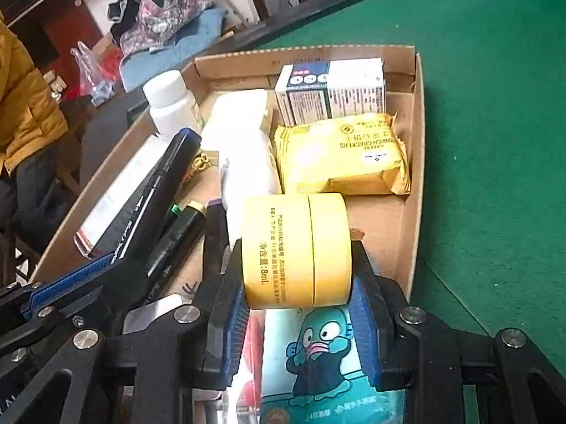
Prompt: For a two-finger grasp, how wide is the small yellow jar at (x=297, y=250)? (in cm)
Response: The small yellow jar at (x=297, y=250) is approximately 3.3 cm in width.

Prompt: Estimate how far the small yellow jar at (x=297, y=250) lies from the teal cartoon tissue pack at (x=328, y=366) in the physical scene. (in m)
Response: Between the teal cartoon tissue pack at (x=328, y=366) and the small yellow jar at (x=297, y=250), the distance is 0.043 m.

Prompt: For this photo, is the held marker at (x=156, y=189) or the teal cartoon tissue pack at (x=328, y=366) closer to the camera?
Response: For the held marker at (x=156, y=189) versus the teal cartoon tissue pack at (x=328, y=366), closer to the camera is the teal cartoon tissue pack.

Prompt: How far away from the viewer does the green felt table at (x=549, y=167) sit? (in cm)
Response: From the lens, the green felt table at (x=549, y=167) is about 17.9 cm away.

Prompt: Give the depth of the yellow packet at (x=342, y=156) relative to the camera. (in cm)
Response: The yellow packet at (x=342, y=156) sits 18.5 cm from the camera.

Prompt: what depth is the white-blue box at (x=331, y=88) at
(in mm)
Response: In camera coordinates, the white-blue box at (x=331, y=88) has a depth of 222 mm.

